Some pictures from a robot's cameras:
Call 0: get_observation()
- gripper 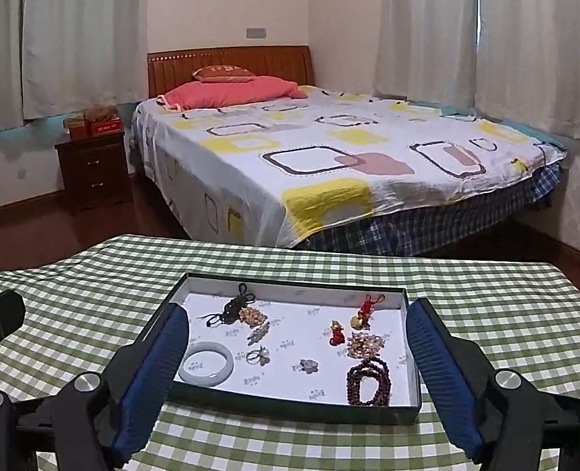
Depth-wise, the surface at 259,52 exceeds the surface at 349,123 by 1.18m.
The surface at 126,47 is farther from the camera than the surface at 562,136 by 0.78m.
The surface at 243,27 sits 2.54m from the camera.
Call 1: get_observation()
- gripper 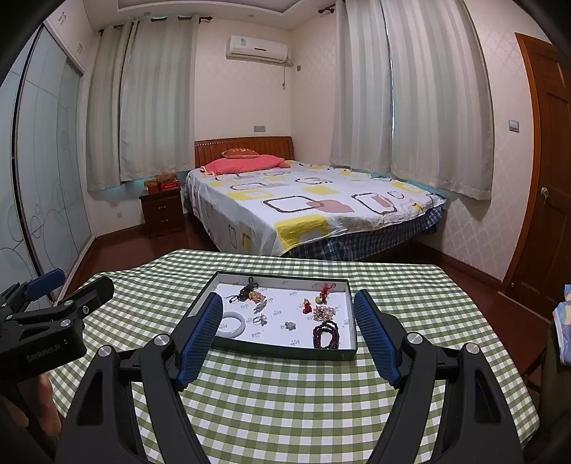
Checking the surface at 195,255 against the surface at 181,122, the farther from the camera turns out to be the surface at 181,122.
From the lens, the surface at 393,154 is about 1.67m away.
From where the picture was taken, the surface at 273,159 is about 2.40m away.
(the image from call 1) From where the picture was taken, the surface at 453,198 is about 1.32m away.
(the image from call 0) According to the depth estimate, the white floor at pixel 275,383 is 0.40m from the camera.
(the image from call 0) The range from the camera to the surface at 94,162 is 2.03m.
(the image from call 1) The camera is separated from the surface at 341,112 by 1.96m.
